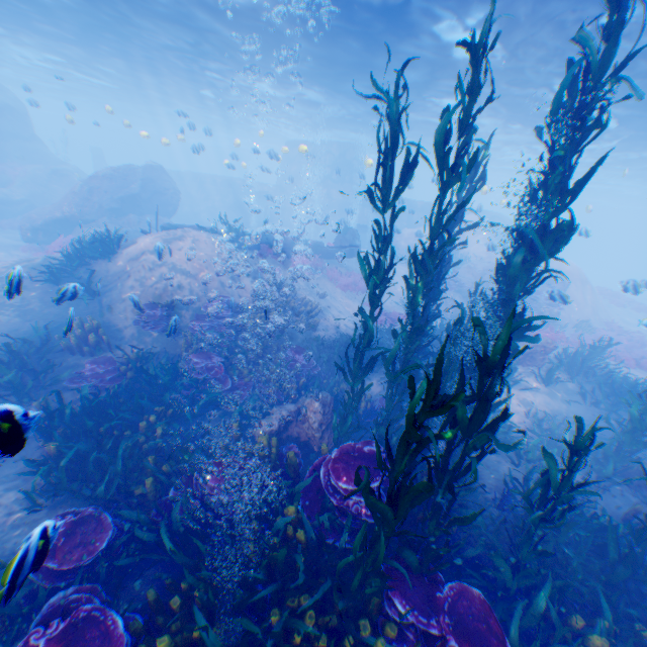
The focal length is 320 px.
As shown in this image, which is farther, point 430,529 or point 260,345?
point 260,345

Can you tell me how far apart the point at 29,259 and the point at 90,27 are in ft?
52.7

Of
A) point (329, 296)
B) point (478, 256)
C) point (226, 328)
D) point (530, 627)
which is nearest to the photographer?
point (530, 627)

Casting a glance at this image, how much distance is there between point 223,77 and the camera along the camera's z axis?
2405 cm

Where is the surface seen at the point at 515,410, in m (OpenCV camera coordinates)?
(6.18, 2.82, 10.43)

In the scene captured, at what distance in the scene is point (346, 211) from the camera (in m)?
19.9

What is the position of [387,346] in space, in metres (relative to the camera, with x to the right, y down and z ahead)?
(2.38, 0.84, 11.98)

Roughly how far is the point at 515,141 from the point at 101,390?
117 feet

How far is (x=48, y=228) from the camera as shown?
19562mm

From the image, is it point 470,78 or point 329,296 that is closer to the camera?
point 470,78

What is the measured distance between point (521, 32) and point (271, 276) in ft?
45.0

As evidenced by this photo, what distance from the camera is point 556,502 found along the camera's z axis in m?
4.37

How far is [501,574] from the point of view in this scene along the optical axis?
192 inches

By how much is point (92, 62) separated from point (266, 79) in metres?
14.9

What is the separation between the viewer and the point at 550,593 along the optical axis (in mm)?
4836

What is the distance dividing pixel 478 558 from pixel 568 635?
4.41 ft

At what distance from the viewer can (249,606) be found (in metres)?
4.12

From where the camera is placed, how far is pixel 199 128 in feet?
181

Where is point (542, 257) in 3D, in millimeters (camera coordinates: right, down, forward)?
(3584, -1084, 5297)

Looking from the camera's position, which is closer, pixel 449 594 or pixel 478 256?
pixel 449 594

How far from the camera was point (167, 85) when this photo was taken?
95.6 ft

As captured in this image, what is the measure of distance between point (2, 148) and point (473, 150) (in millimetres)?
45110

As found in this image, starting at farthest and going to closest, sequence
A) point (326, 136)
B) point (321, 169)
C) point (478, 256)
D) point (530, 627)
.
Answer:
point (326, 136) → point (321, 169) → point (478, 256) → point (530, 627)
